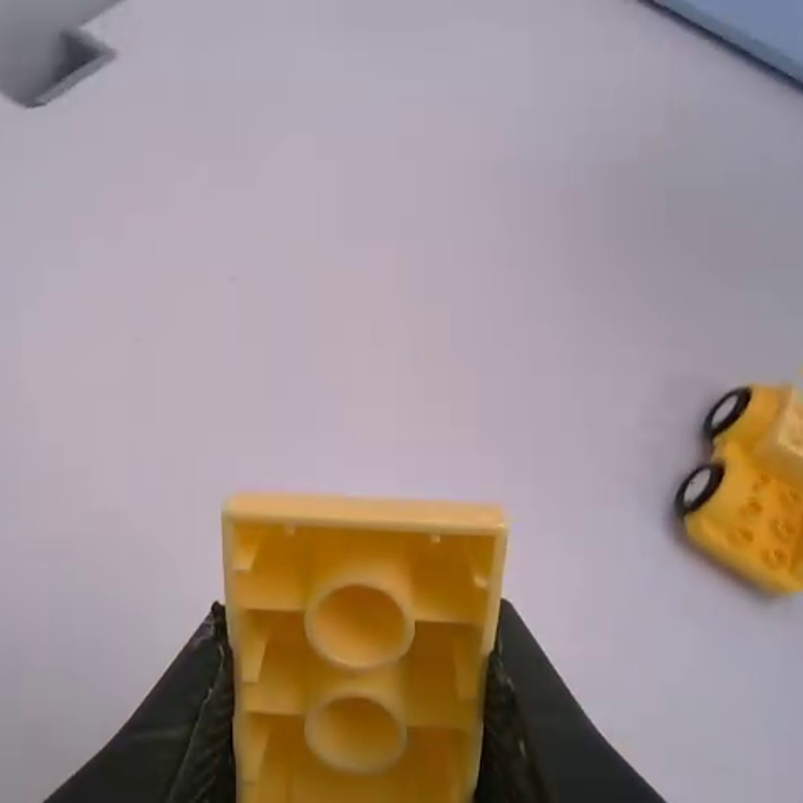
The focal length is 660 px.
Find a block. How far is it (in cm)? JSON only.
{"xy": [358, 644], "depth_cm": 7.8}
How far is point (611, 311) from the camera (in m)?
0.34
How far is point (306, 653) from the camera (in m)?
0.08
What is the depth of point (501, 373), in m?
0.31
